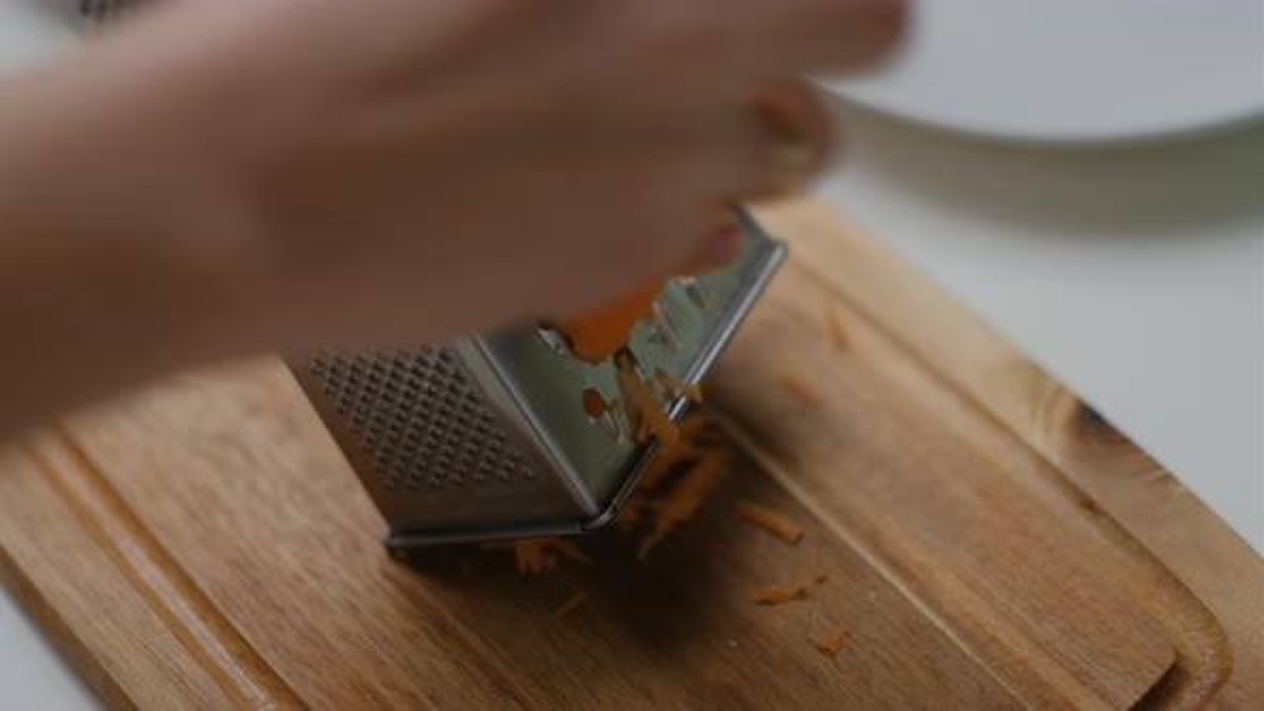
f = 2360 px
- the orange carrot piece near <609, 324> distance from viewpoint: 68.7 centimetres
